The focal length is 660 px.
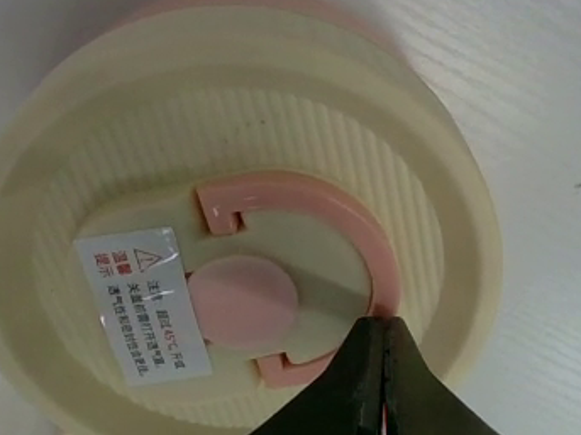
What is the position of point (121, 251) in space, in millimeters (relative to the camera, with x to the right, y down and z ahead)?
(-34, 7, 141)

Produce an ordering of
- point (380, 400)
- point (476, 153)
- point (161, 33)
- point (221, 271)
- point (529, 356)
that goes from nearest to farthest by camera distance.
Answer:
point (380, 400), point (161, 33), point (221, 271), point (476, 153), point (529, 356)

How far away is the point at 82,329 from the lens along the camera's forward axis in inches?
6.03

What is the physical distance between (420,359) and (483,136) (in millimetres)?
103

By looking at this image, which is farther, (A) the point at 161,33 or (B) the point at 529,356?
(B) the point at 529,356

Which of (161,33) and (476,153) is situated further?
(476,153)

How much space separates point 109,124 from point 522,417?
0.649 feet

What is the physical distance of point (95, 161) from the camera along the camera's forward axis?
0.14 meters

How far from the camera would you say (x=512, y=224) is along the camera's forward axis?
0.21 meters

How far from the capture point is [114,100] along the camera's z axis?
12.8cm

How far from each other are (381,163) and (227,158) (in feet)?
0.10

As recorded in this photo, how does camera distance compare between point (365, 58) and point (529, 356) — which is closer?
point (365, 58)

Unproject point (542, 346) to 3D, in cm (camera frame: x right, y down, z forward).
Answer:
(9.3, 4.7, 23.2)

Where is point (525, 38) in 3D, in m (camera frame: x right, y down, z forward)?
(0.066, -0.050, 0.180)

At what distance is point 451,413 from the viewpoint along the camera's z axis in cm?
8.7

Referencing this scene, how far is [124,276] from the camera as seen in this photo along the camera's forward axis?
144 mm

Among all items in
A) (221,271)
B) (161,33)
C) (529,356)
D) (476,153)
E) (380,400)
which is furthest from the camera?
(529,356)

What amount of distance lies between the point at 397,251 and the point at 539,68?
3.16 inches

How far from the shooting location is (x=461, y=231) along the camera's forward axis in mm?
140

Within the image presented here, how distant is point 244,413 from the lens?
0.17 m

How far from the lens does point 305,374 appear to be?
15.9 cm
